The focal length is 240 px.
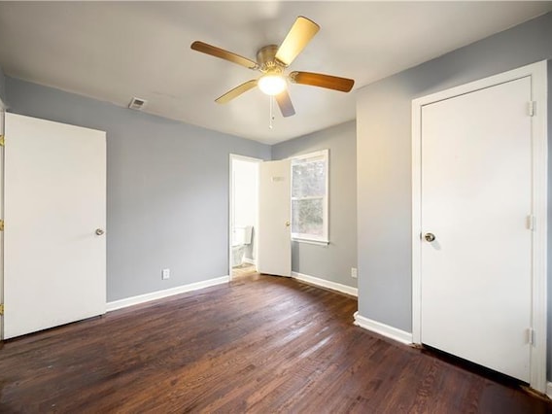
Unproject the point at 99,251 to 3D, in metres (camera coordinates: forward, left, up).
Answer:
(2.60, 1.93, -0.48)

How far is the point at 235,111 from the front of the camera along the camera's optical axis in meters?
3.06

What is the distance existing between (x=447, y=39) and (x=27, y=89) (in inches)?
148

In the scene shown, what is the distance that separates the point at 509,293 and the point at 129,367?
2801 millimetres

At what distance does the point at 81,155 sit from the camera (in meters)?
2.48

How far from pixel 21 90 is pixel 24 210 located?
118 centimetres

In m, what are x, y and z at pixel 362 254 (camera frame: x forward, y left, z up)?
(2.57, -0.88, -0.49)

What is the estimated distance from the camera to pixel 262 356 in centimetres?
200

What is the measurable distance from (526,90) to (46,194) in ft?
13.1

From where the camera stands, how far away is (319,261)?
3.90 meters

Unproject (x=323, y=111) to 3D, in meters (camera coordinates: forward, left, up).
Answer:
(3.14, -0.59, 1.22)

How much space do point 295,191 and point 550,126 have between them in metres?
3.10

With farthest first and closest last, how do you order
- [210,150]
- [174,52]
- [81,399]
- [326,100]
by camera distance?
[210,150] → [326,100] → [174,52] → [81,399]

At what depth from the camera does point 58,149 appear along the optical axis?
2.35 metres

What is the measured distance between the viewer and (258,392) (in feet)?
5.27

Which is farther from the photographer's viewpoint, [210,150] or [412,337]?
[210,150]

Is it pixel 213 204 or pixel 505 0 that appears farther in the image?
pixel 213 204

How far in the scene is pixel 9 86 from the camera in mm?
2241

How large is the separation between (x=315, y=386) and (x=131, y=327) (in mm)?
1868

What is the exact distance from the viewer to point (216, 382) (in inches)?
66.4

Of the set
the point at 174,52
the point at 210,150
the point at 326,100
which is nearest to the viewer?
the point at 174,52

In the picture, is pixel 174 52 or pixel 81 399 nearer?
pixel 81 399

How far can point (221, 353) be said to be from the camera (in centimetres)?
202
